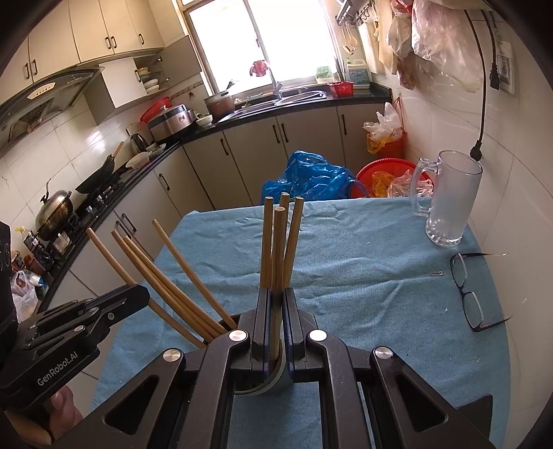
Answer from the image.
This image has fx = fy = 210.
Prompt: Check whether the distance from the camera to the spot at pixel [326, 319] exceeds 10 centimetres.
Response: yes

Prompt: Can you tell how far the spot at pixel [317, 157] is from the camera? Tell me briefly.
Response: Estimated at 75.7 centimetres.

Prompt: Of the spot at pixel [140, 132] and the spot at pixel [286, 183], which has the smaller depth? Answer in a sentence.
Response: That's the spot at pixel [286, 183].

